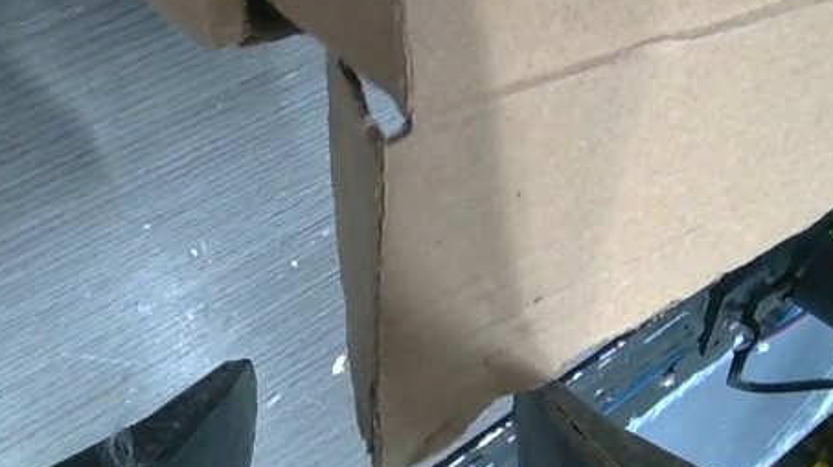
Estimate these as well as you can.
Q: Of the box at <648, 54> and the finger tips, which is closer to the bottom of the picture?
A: The finger tips.
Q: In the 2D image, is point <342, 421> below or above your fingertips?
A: Below.
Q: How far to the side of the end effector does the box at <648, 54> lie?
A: 3.6 cm right.
